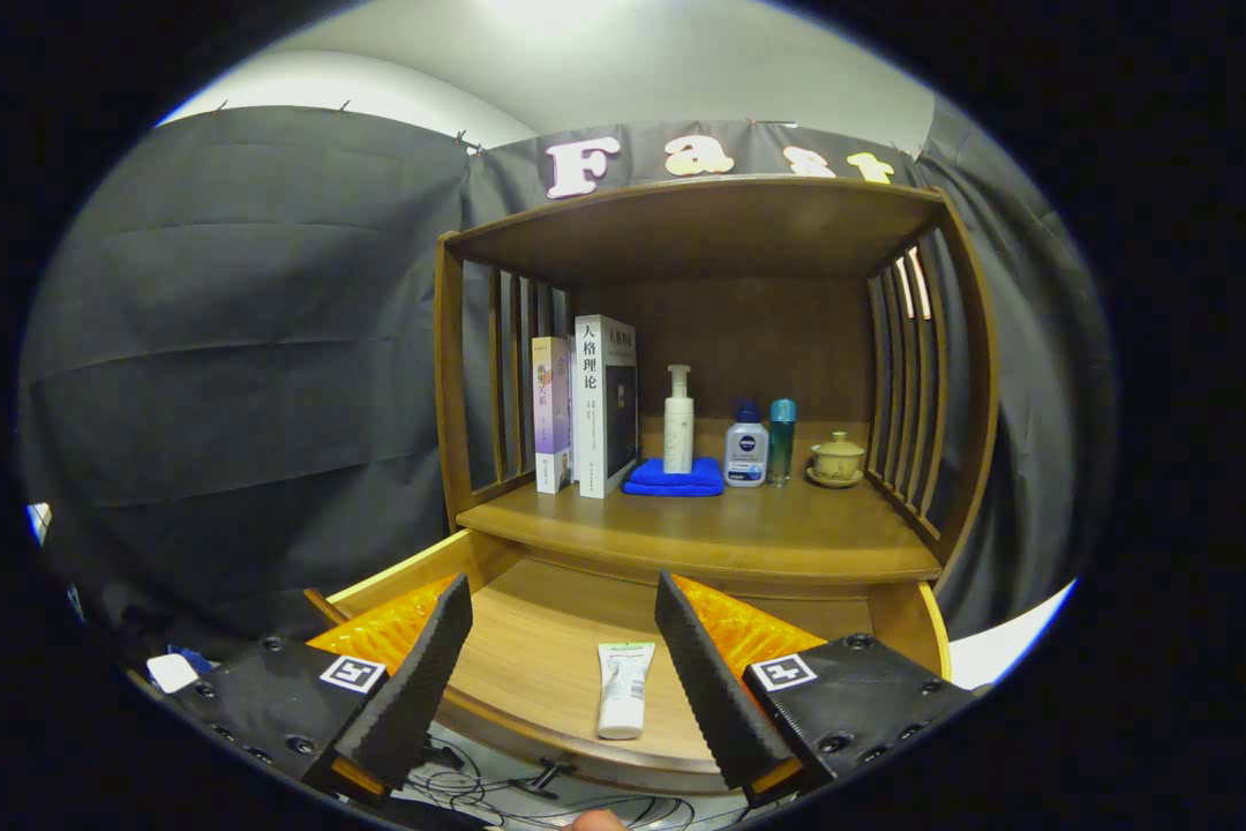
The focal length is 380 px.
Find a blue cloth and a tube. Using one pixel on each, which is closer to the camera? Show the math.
Blue cloth: pixel (651, 483), depth: about 49.5 cm
Tube: pixel (625, 659), depth: about 28.9 cm
Depths: 28.9 < 49.5
Closer to the camera: tube
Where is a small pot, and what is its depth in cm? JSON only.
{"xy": [835, 454], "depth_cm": 43.6}
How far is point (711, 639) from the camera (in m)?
0.086
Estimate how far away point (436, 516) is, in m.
0.978
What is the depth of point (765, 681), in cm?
5.6
